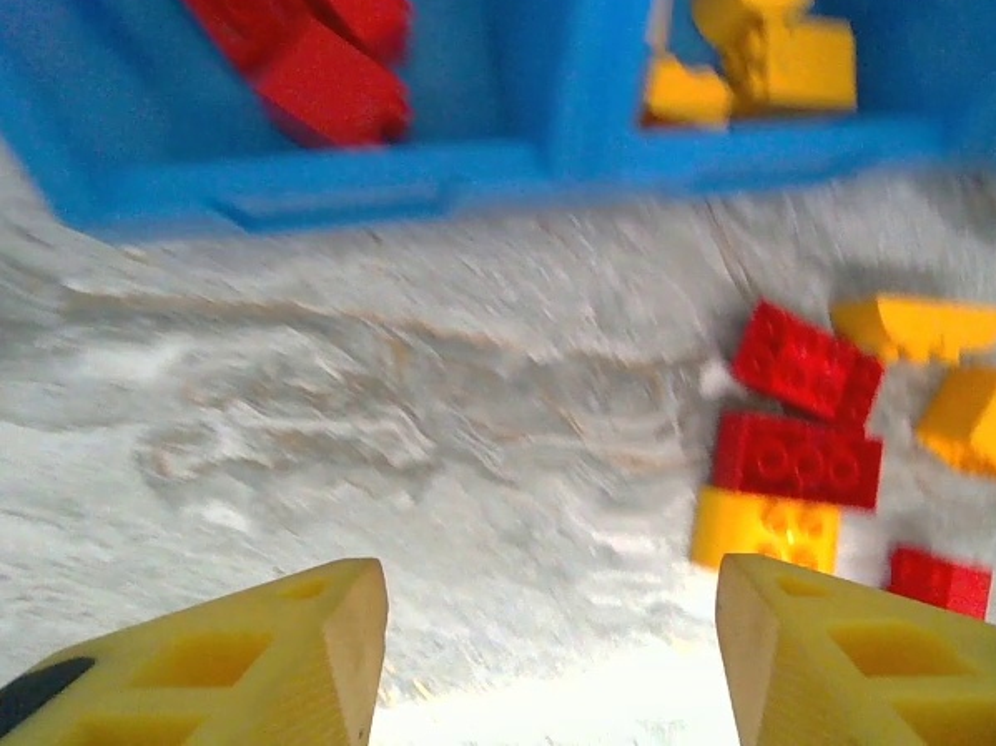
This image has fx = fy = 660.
the yellow lego at (988,422) depth (from camera)	0.27 metres.
lateral correction for the yellow lego at (988,422)	Right.
